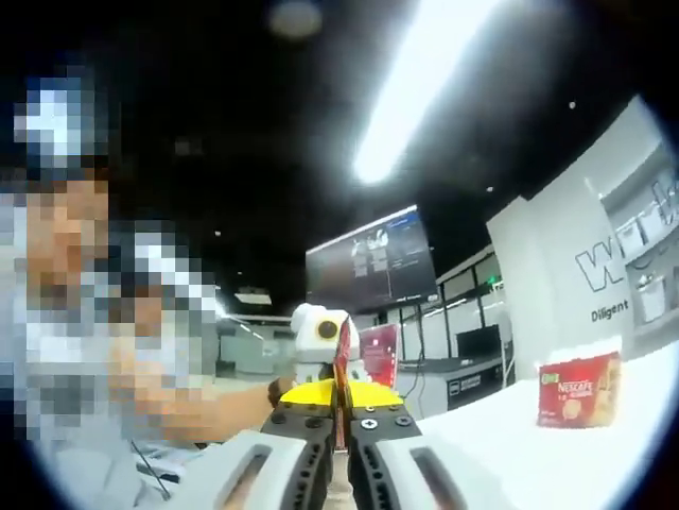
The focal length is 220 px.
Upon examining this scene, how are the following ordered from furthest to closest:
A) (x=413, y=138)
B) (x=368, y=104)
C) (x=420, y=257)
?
(x=413, y=138) > (x=368, y=104) > (x=420, y=257)

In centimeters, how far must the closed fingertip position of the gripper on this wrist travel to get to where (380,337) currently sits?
71.8

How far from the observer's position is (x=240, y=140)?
155.8 cm

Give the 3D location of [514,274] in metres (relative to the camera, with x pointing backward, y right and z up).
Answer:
(-2.112, 2.077, 0.000)

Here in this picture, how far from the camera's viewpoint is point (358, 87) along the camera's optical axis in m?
1.193

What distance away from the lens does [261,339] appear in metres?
4.468

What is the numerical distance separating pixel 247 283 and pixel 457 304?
164.13 inches

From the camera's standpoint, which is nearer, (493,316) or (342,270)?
(342,270)

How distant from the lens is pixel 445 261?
3685mm

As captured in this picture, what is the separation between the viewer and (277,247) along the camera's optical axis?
318.9cm

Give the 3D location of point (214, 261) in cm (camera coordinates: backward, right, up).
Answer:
(-346.5, -217.8, 22.0)

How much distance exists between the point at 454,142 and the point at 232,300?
16.146 feet

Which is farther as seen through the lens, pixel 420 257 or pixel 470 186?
pixel 470 186

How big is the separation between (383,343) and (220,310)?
465.8 cm

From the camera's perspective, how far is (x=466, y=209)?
240.4cm

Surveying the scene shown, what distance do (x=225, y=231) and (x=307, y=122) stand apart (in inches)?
75.79

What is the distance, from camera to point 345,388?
9.9cm

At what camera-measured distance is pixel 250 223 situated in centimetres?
265.9

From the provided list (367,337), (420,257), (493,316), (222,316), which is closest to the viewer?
(420,257)

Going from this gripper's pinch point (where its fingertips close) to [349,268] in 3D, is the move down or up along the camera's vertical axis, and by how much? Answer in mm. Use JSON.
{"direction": "up", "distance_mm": 81}

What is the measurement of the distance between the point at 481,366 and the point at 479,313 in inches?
63.99

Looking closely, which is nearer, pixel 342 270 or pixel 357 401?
pixel 357 401

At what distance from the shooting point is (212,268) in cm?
363.6

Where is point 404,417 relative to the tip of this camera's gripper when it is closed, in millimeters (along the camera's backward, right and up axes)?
(60, 12, 4)

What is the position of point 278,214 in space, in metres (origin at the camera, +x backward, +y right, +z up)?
(-2.542, -0.740, 0.720)

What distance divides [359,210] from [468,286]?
2601mm

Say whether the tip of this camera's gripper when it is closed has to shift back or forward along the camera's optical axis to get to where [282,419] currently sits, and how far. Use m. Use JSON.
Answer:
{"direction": "back", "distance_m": 0.060}
